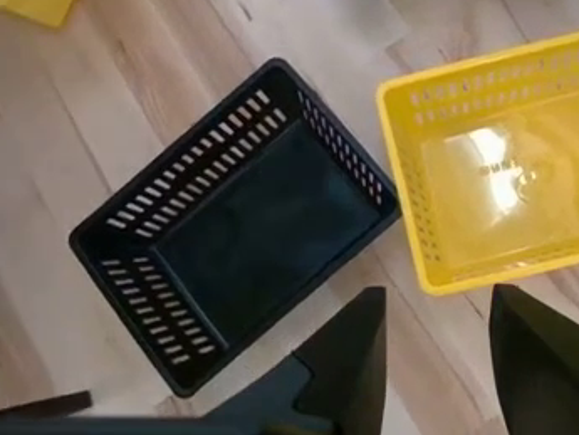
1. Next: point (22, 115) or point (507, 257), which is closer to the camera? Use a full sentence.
Point (22, 115) and point (507, 257) differ in depth, and the closer of them is point (507, 257).
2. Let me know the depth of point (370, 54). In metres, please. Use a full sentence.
The estimated depth of point (370, 54) from the camera is 0.346 metres.
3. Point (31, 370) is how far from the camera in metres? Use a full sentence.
Looking through the camera, point (31, 370) is about 0.380 metres away.
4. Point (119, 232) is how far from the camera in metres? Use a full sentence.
In this image, the depth of point (119, 232) is roughly 0.339 metres.
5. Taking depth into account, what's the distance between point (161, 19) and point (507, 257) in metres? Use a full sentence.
As the crow flies, point (161, 19) to point (507, 257) is 0.279 metres.
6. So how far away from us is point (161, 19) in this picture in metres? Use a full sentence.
Point (161, 19) is at a depth of 0.392 metres.
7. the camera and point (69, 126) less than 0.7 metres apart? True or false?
true
